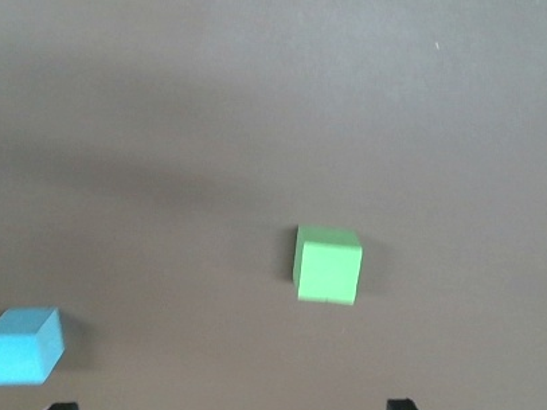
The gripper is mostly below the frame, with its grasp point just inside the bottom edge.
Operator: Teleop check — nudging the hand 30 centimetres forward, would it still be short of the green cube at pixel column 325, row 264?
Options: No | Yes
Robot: Yes
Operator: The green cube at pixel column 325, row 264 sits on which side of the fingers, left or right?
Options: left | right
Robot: right
